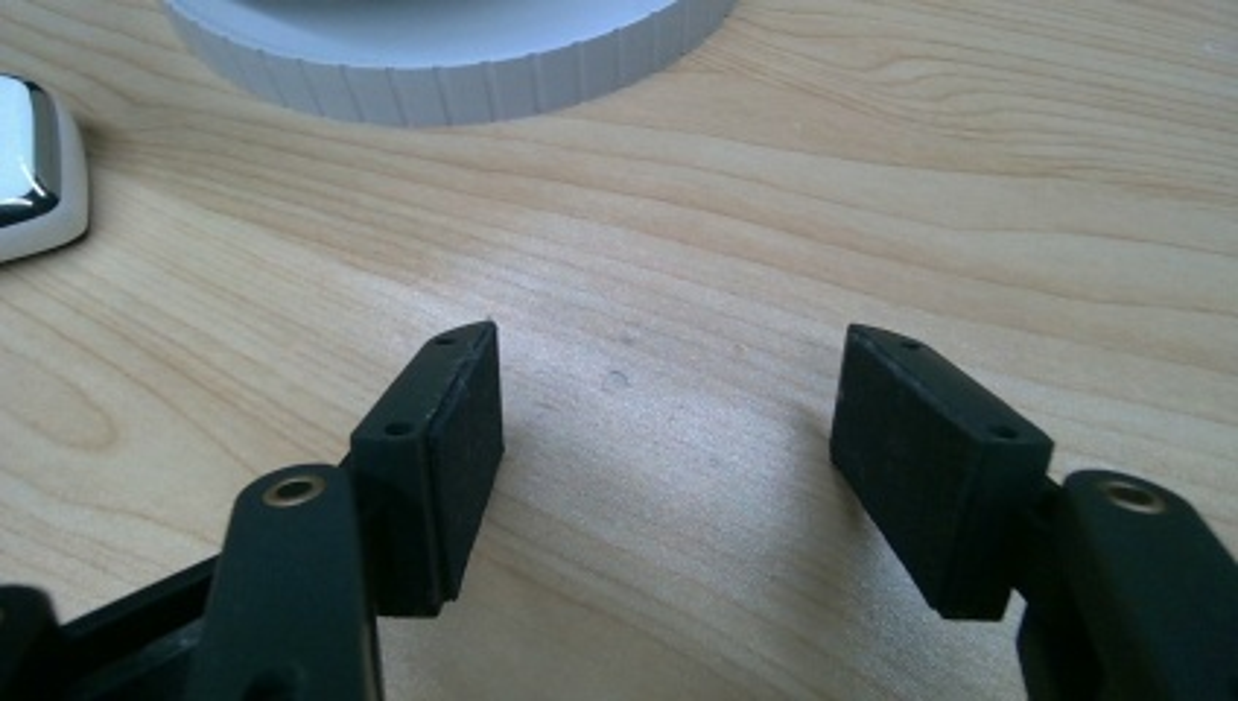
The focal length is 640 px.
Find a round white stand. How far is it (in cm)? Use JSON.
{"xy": [383, 62], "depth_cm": 13.3}
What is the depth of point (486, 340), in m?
0.089
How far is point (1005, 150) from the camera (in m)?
0.143
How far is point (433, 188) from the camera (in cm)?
13.5
